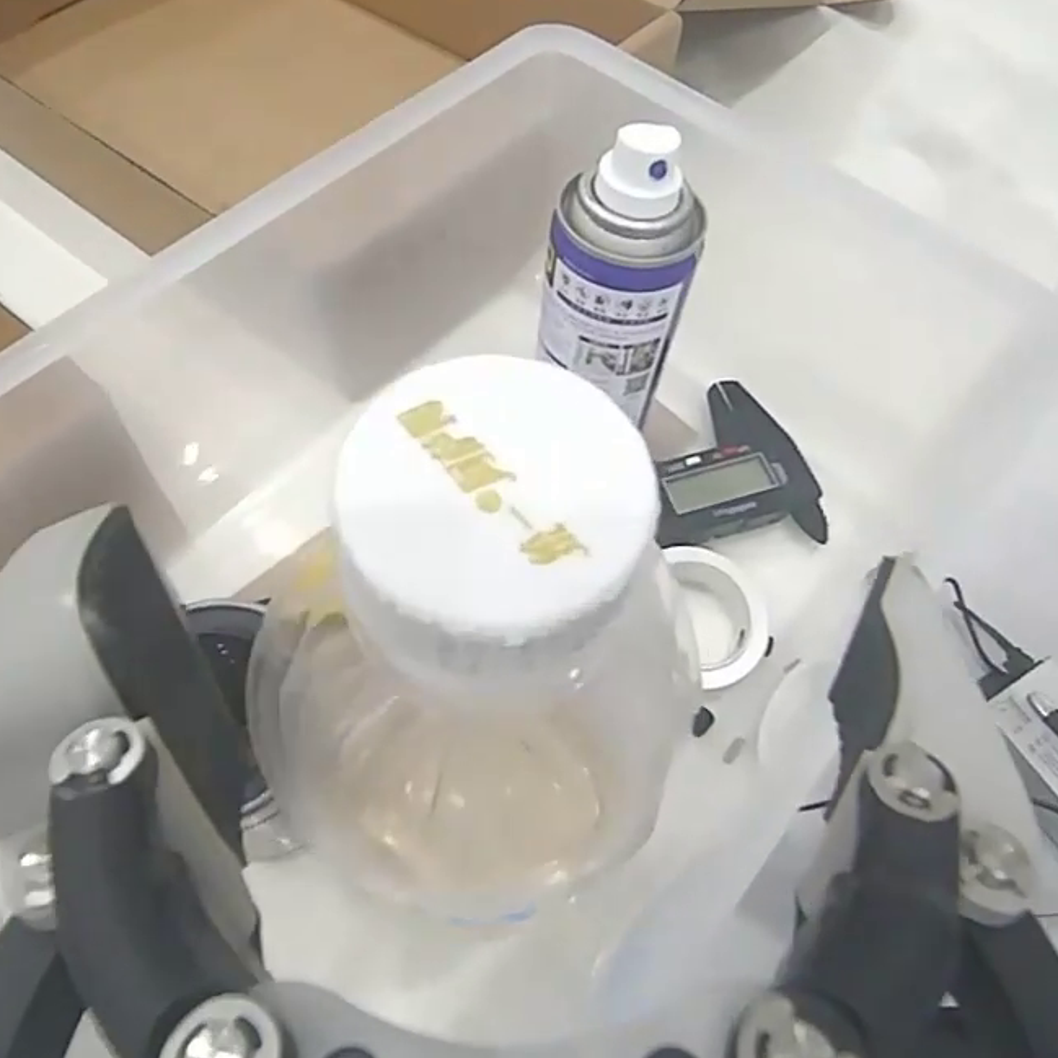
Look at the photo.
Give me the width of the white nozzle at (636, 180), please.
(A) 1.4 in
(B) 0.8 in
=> (B)
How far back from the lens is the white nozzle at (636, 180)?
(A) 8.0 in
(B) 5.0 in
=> (A)
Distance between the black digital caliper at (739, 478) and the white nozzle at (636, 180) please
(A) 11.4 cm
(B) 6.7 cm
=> (A)
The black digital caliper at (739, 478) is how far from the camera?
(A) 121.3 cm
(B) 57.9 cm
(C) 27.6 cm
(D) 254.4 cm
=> (C)
